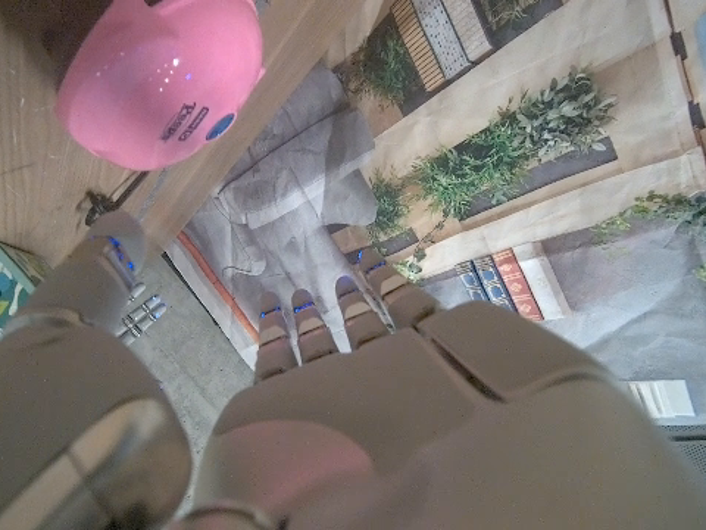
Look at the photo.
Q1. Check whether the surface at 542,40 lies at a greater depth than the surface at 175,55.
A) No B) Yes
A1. B

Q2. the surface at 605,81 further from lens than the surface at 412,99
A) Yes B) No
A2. B

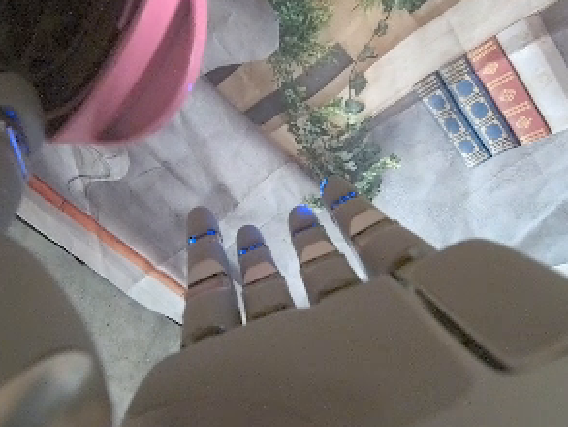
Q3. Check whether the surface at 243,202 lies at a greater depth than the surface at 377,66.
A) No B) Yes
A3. B

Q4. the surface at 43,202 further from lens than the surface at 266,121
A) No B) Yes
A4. B

